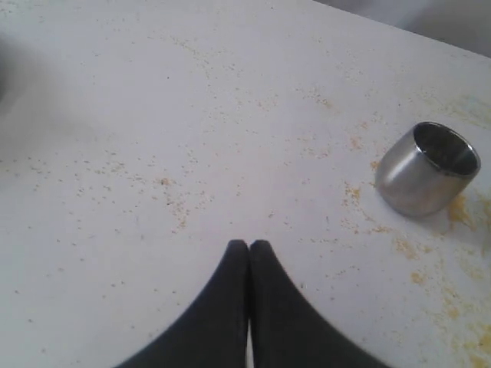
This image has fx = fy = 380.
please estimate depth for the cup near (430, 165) 33.0 centimetres from the camera.
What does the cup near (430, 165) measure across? Around 9.2 centimetres across.
